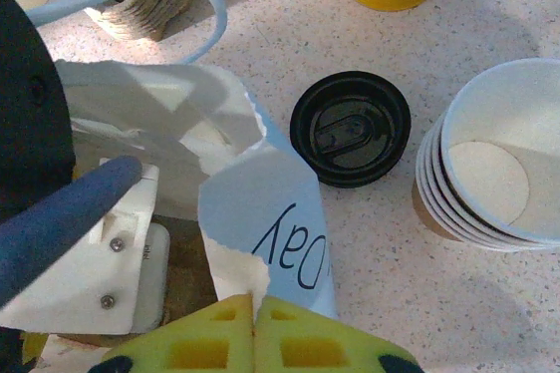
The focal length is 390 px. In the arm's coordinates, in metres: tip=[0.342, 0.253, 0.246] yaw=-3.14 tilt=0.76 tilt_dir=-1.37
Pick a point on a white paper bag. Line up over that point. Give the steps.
White paper bag: pixel (266, 201)
Where the gripper would land: (306, 293)
Offset right in the image ≈ 0.003 m
Offset up in the image ≈ 0.028 m
Image right, in the arm's axes = (cos(yaw), sin(yaw)) = (cos(-3.14), sin(-3.14)) = (-1.000, -0.002)
Image up, in the arm's axes = (-sin(yaw), cos(yaw)) = (0.002, -1.000)
Move = offset right × image right + offset up × image up = 0.003 × (-1.000, -0.002) + 0.028 × (0.002, -1.000) = (-0.003, -0.028) m
New position = tip + move = (0.342, 0.253) + (-0.003, -0.028) = (0.339, 0.225) m
Length of the move = √((-0.003)² + (-0.028)²) = 0.028 m
Lined up to begin with (within 0.02 m)? 0.028 ≥ 0.02, so no
